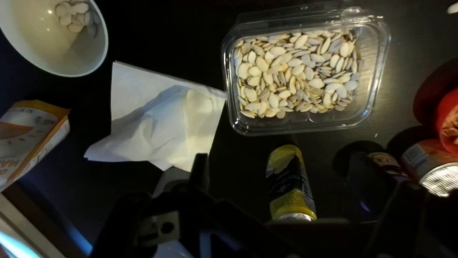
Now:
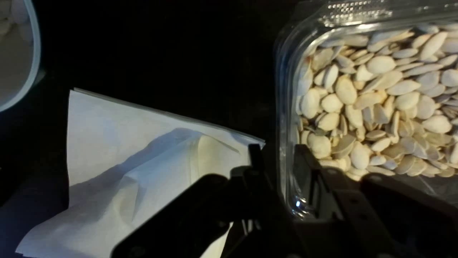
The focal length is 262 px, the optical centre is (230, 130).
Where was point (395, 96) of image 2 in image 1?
[292, 67]
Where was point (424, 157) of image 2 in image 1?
[309, 101]
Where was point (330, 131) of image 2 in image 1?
[255, 86]
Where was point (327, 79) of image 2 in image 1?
[249, 58]
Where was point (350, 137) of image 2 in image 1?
[267, 90]
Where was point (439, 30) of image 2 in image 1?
[301, 34]
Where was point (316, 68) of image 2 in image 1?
[244, 52]
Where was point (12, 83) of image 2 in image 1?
[89, 59]
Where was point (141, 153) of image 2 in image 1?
[154, 100]
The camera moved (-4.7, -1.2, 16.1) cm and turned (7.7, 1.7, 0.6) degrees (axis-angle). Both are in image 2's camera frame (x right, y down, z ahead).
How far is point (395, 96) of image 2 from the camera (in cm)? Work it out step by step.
Same point in image 1: (292, 67)
Lens distortion: small
Corrected for the turn = (292, 67) rotated by (-7.7, -1.7, -0.6) degrees = (282, 103)
Shift in x = 282 − 395 = -113 px
Pixels from centre = 282 − 230 = 52 px
Depth = (focal length × move right − pixels from centre × move ahead) / shift = (262 × (-4.7) − 52 × 16.1) / (-113) = (-1231.4 − 837.2) / (-113) = -2068.6 / (-113) = 18.3 cm
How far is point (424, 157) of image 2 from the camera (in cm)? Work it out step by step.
Same point in image 1: (309, 101)
Lens distortion: small
Corrected for the turn = (309, 101) rotated by (-7.7, -1.7, -0.6) degrees = (300, 136)
Shift in x = 300 − 424 = -124 px
Pixels from centre = 300 − 230 = 70 px
Depth = (focal length × move right − pixels from centre × move ahead) / shift = (262 × (-4.7) − 70 × 16.1) / (-124) = (-1231.4 − 1127) / (-124) = -2358.4 / (-124) = 19.0 cm
